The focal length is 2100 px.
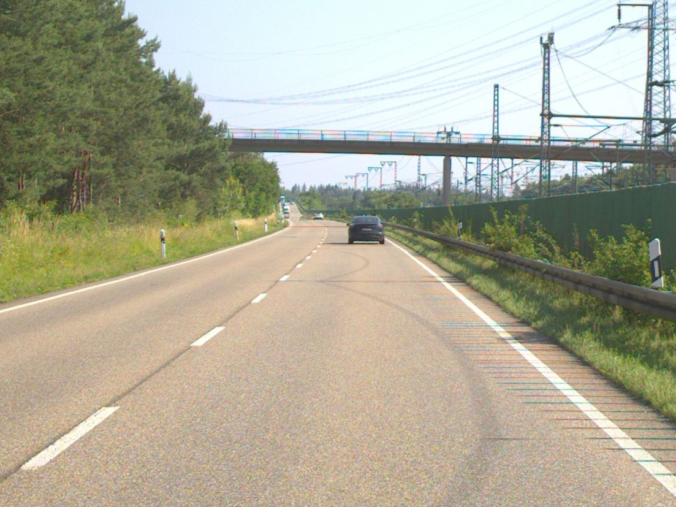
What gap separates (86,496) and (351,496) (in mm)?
1443

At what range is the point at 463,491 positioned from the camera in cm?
1158

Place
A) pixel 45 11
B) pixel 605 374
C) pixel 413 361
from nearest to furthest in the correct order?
1. pixel 605 374
2. pixel 413 361
3. pixel 45 11

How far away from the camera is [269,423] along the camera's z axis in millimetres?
15249

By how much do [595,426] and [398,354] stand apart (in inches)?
298

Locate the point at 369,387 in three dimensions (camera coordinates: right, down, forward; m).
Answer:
(0.27, 1.17, 18.48)

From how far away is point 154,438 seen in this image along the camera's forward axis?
46.5 ft

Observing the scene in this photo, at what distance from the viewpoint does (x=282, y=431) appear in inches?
579

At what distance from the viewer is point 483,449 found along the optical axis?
1366 cm

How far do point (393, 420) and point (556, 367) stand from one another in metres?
5.36

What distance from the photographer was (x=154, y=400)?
17040 mm

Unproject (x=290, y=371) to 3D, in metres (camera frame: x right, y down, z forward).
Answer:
(-0.46, 1.13, 20.27)

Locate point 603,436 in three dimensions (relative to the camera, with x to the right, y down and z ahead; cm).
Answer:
(183, 125, 1443)

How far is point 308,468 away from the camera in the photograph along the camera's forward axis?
1256cm

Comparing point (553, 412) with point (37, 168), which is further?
point (37, 168)

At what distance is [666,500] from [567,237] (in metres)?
29.1

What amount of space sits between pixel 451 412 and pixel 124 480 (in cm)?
459

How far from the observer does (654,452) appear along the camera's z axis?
13513mm

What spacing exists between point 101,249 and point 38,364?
131 ft

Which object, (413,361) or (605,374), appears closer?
(605,374)

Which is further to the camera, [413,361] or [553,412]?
[413,361]

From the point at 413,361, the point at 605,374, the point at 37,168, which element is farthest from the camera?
the point at 37,168

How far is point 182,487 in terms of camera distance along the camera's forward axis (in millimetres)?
11794
